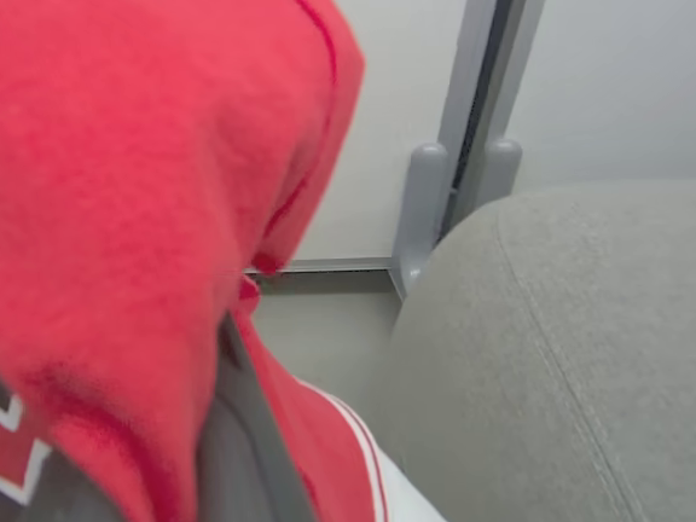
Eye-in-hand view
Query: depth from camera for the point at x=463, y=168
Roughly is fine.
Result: 73 cm
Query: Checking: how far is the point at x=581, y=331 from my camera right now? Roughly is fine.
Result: 34 cm
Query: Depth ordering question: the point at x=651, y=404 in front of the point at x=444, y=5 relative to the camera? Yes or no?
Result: yes
